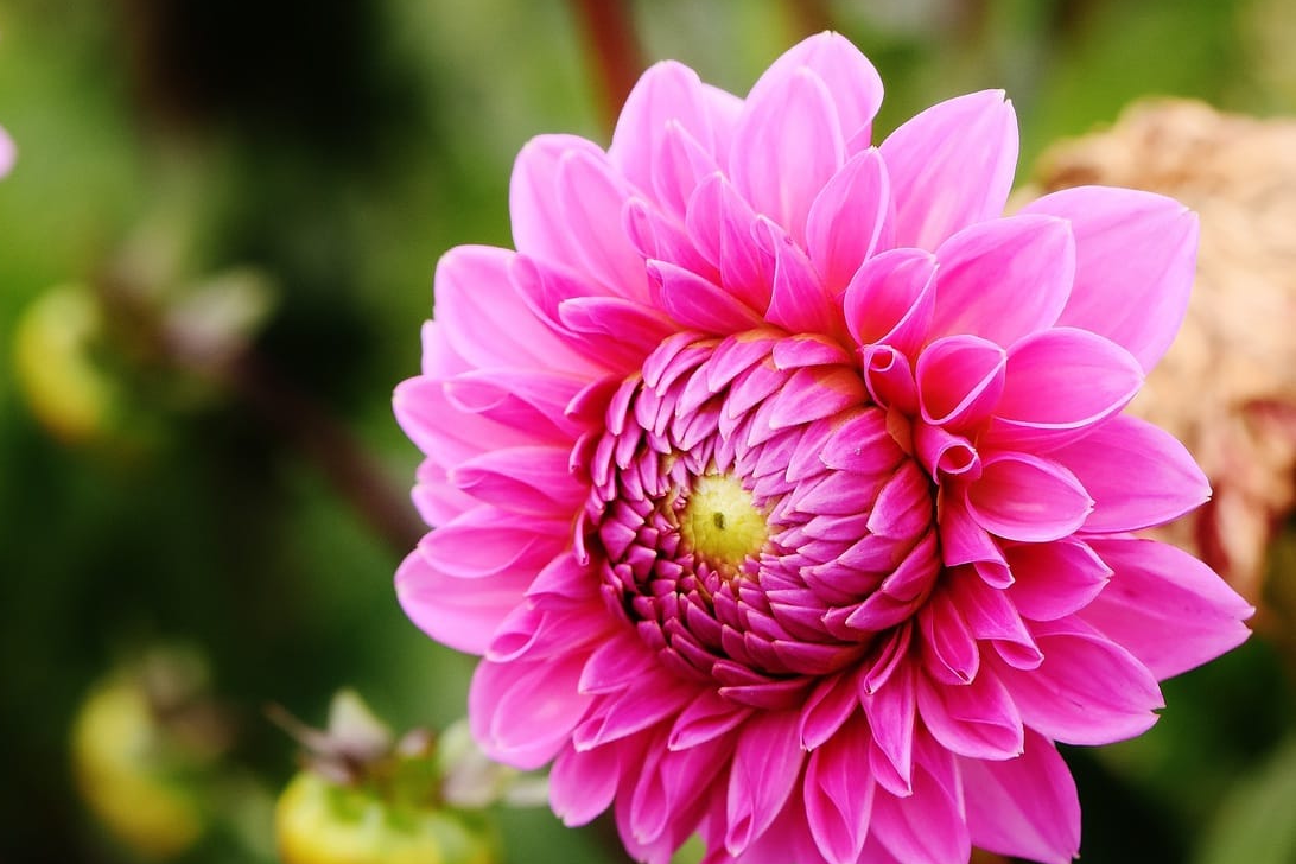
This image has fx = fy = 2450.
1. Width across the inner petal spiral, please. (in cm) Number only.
4.1
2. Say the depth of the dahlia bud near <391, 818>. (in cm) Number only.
30.7
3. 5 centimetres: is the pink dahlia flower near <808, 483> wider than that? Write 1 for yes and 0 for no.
1
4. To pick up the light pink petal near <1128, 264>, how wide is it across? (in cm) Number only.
1.9
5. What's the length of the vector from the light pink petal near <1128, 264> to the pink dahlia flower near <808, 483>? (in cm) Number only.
4.1
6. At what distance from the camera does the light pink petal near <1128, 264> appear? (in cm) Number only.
26.0
